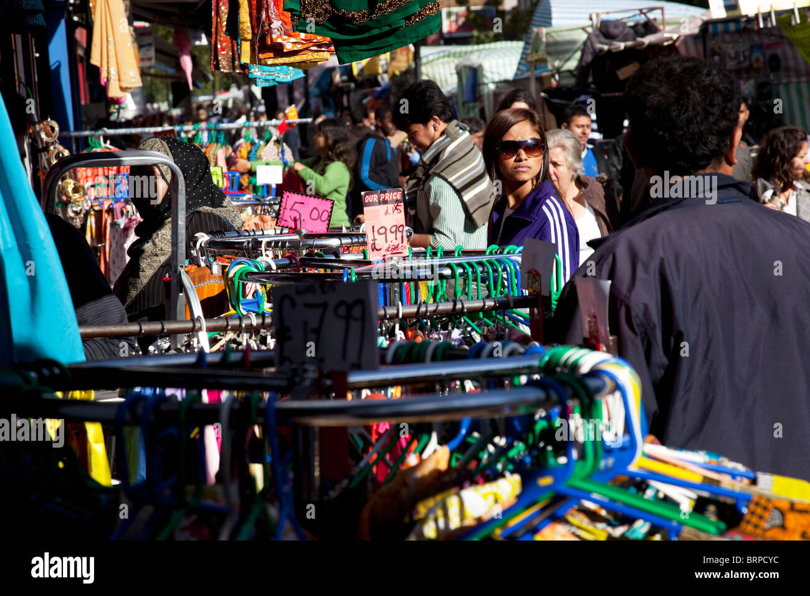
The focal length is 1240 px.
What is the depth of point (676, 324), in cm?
224.5
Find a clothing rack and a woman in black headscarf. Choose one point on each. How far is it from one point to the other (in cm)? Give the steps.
Clothing rack: pixel (314, 409), depth ≈ 171.1 cm
Woman in black headscarf: pixel (159, 224), depth ≈ 450.2 cm
Difference across the image ≈ 87.3 cm
Depth difference = 450.2 - 171.1 = 279.1 cm
Straight-line distance = √(difference across the image² + depth difference²) = √(87.3² + 279.1²) = 292.4 cm
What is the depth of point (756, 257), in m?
2.29
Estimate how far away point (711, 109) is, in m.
2.35
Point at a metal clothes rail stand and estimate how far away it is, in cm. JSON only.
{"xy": [266, 318], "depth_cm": 301.6}
